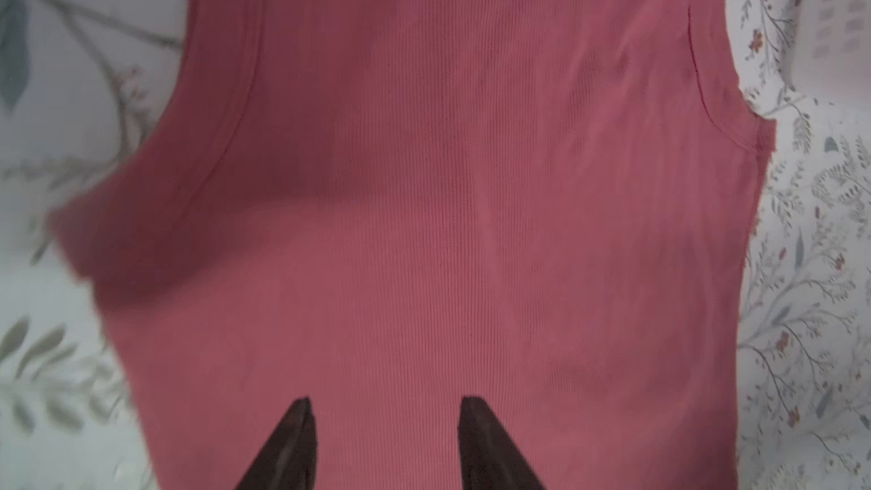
* **hand-frame displacement to the bare cloth at (468,163):** 3.6 centimeters to the right, 2.7 centimeters up and 9.7 centimeters forward
